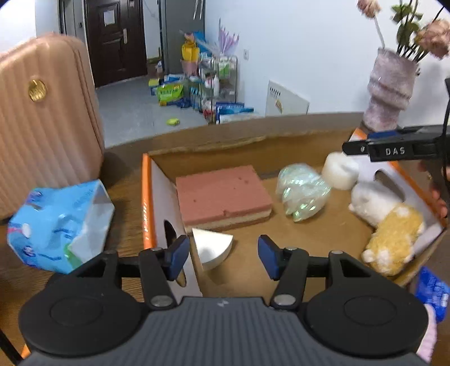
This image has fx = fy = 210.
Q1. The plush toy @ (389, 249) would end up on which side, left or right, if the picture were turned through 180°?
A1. Left.

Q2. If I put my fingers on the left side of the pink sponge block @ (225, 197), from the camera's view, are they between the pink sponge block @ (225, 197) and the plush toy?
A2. No.

